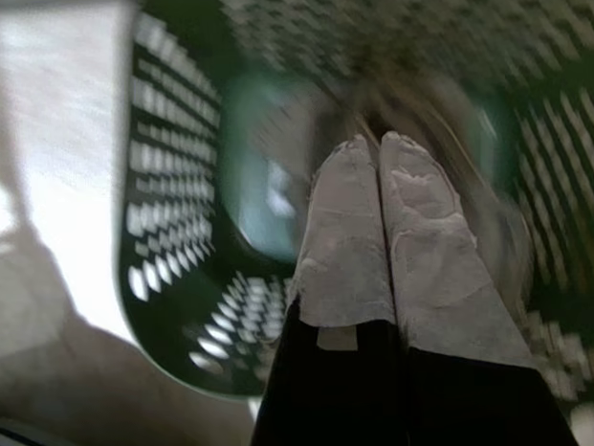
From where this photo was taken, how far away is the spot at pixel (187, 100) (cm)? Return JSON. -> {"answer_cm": 49.3}
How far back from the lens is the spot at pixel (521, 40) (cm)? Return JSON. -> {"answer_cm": 48.8}
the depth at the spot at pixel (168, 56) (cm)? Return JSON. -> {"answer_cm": 43.4}
